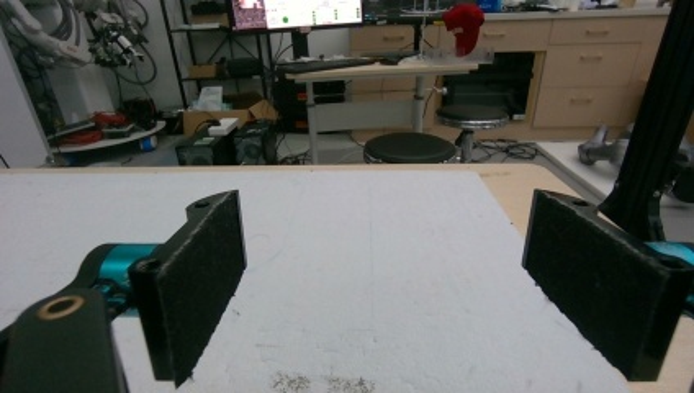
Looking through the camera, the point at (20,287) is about 25.4 centimetres away.
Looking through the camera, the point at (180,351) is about 6.7 centimetres away.
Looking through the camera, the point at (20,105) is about 214.7 centimetres away.
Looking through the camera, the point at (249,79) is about 297.5 centimetres away.
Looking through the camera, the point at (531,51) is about 239.7 centimetres away.
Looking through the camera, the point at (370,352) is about 19.2 centimetres away.
